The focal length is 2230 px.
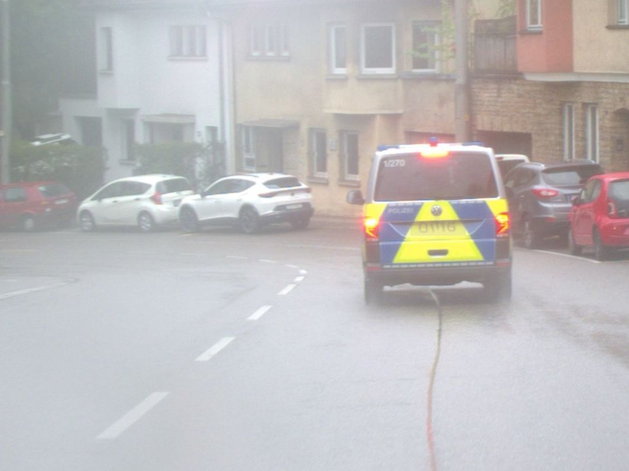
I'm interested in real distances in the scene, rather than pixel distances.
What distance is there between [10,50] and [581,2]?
3317 cm

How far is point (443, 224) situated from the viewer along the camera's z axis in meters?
26.5

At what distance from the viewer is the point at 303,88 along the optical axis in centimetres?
6259

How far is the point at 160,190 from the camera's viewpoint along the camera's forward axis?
201ft

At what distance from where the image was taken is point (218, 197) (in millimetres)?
59089

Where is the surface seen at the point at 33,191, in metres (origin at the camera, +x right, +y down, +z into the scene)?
(-8.19, -1.28, 65.20)

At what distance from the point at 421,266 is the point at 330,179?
3488 cm

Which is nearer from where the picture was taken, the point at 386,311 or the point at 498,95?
the point at 386,311

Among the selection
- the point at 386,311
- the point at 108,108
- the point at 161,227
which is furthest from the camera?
the point at 108,108

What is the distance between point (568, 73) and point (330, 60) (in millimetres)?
12186

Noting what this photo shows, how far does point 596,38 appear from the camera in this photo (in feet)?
162

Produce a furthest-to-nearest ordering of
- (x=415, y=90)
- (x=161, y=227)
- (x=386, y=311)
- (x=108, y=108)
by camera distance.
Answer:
(x=108, y=108)
(x=161, y=227)
(x=415, y=90)
(x=386, y=311)

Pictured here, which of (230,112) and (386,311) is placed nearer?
(386,311)

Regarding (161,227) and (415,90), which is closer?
(415,90)

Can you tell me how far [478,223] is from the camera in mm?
26618

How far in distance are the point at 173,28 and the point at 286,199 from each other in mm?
13882

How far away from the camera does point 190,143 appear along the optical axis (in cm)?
6505

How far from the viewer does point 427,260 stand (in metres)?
26.6

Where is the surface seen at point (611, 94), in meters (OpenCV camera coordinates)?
(6.59, -3.11, 49.43)

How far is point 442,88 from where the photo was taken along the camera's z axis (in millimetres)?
57258

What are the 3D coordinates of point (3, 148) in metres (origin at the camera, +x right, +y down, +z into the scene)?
(-9.67, -2.69, 69.54)

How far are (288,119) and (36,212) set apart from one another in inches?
318

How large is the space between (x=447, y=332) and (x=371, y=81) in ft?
119
